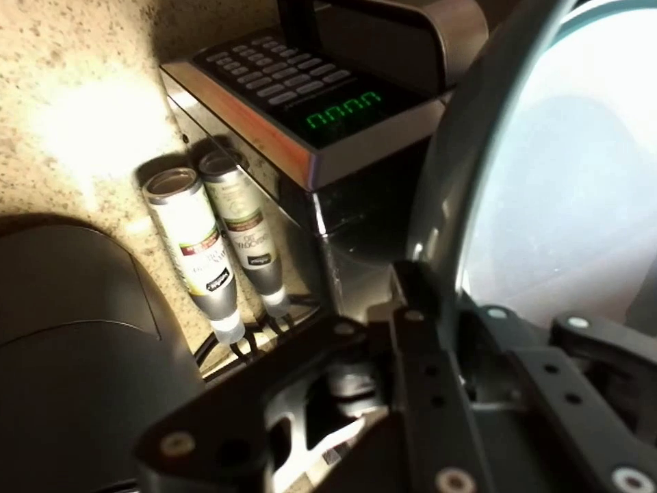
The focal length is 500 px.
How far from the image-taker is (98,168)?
44.3cm

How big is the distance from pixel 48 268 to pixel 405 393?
37.2cm

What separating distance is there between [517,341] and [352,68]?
0.781 feet

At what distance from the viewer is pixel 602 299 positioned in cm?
22.7

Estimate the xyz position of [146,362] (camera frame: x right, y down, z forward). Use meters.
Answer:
(-0.122, 0.078, 0.338)

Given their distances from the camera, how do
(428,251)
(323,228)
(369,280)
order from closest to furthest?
(428,251), (323,228), (369,280)

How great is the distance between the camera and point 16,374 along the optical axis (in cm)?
30.5

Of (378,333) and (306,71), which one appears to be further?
(306,71)

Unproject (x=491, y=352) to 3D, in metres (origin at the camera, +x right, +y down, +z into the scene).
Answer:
(0.037, 0.024, 0.113)

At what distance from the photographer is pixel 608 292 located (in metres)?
0.23

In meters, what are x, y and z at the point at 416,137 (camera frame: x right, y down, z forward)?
(0.043, -0.054, 0.247)

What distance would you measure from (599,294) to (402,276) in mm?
123

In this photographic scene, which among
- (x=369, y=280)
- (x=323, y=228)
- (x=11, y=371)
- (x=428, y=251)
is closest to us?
(x=428, y=251)

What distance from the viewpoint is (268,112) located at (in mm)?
285

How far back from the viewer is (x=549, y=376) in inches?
3.76

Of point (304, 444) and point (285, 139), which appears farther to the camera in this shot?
point (285, 139)

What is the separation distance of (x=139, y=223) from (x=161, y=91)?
128 mm

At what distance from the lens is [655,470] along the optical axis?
70 millimetres

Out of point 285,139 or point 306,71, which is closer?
point 285,139

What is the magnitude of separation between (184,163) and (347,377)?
0.41m

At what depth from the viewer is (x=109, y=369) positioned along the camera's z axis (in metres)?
0.32

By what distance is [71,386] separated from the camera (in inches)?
11.76

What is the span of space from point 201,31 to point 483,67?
0.36 m
